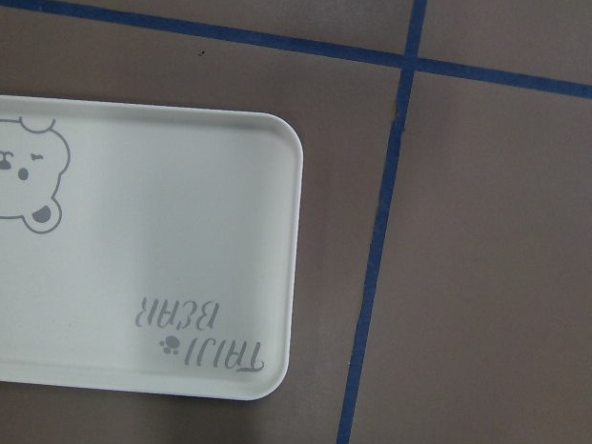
Input: How far into the scene is the spot at pixel (414,60), counting from the camera? In cm, please. Just the number.
Output: 33.9
Input: What's the spatial distance between the spot at pixel (386,54) and the spot at pixel (147,174)? In cm, please. Just the number.
Output: 20.7
Input: If I'm looking through this camera, how far away is the spot at pixel (337,307)? In cm, please. Just the number.
Output: 35.1
Input: Looking at this photo, what's the depth of the spot at pixel (545,356)? In cm, please. Just the number.
Output: 35.2
Input: How far from the camera would you say the spot at pixel (236,88) is? In cm, please. Just the number.
Output: 34.1
Input: From this vantage point, how far off is the spot at pixel (147,174)? In cm, please. Just the number.
Output: 34.5
Input: What's the camera depth reading for the spot at pixel (386,54)? In cm, please. Just the number.
Output: 33.9
Input: depth from camera for the spot at pixel (121,156)
In cm, please. Just the number.
Output: 34.4
